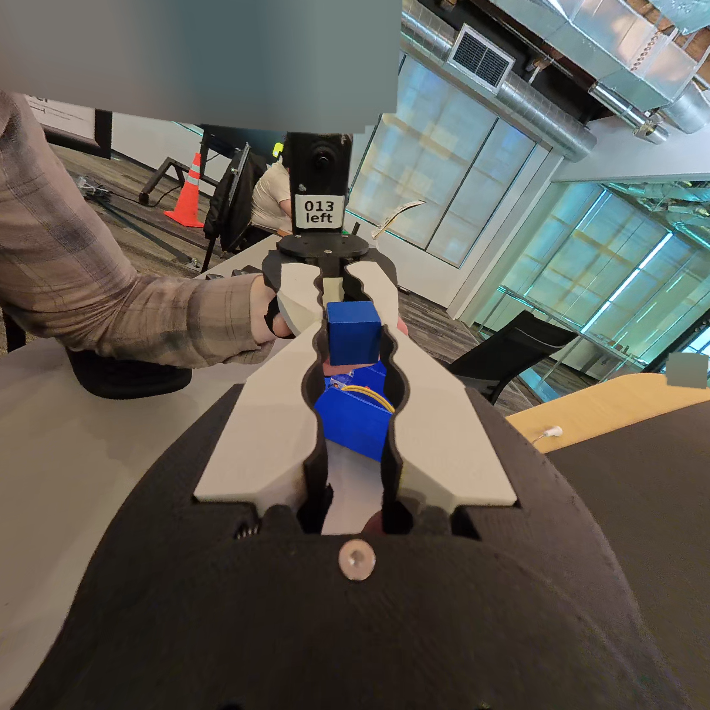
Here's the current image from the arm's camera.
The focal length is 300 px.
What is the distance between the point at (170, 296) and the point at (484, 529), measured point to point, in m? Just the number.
0.39
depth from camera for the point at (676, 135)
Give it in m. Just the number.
2.84
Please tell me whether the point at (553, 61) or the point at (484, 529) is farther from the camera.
point at (553, 61)
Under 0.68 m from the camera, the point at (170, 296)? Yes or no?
Yes.
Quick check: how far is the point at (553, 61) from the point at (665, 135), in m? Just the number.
1.34
